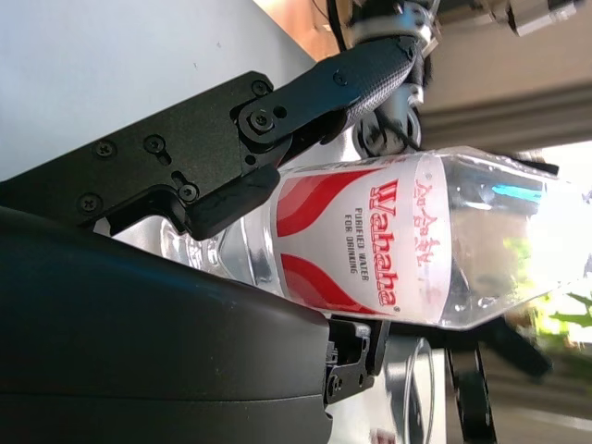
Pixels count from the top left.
Question: Looking at this photo, what's the depth of the surface at (191, 106) (m)? Format: JSON
Answer: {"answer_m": 0.073}

Question: Looking at this photo, what's the depth of the surface at (219, 113) (m)? Format: JSON
Answer: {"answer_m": 0.076}

Question: Looking at this photo, what's the depth of the surface at (205, 121) (m)? Format: JSON
Answer: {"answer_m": 0.074}

